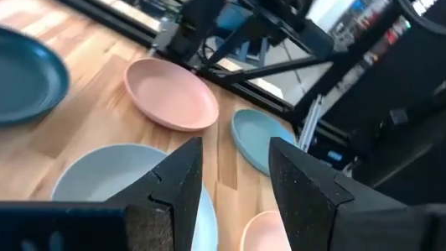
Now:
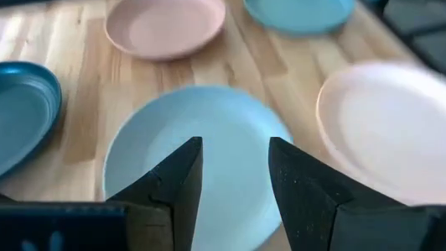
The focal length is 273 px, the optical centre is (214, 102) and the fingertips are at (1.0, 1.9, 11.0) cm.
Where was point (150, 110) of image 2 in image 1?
[123, 151]
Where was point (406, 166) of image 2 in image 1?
out of view
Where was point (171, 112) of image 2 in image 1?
[139, 162]
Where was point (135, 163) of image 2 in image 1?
[87, 188]
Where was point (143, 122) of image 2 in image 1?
[113, 157]
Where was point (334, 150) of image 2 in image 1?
out of view
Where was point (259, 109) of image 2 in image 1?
[207, 202]
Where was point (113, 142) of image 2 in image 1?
[81, 158]
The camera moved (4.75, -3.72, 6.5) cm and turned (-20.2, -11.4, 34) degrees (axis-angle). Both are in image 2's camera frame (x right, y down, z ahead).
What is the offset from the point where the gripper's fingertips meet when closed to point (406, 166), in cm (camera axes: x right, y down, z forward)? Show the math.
In image 1: out of view, so can't triangulate
Depth: about 28.7 cm
Right of the camera: about 20.4 cm
Down from the camera: about 6.8 cm
Offset = (right, down, depth) - fingertips = (20.4, 6.8, 28.7) - (1.0, 1.9, 11.0) = (19.4, 4.9, 17.7) cm
Is that point where the fingertips would close? no
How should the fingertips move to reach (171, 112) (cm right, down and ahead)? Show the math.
In image 1: (139, 162)
Lens distortion: small
With the camera's turn undone = (139, 162) rotated by (20.2, 11.4, -34) degrees = (210, 84)
Parallax in x = 210 - 171 = 39 px
Pixels from centre = 210 - 214 = -4 px
Depth = (focal length * move right - pixels from centre * move ahead) / parallax = (273 * 4.75 - (-4) * 6.5) / 39 = (1296.75 - (-26)) / 39 = 1322.75 / 39 = 33.9 cm
Right of the camera = (x - centre x) * depth / focal length = (171 - 214) * 33.9 / 273 = -5.3 cm
Down from the camera = (y - centre y) * depth / focal length = (112 - 102) * 33.9 / 273 = 1.2 cm
Offset = (right, down, depth) - fingertips = (-5.3, 1.2, 33.9) - (1.0, 1.9, 11.0) = (-6.3, -0.7, 22.9) cm
Is that point where the fingertips would close? no
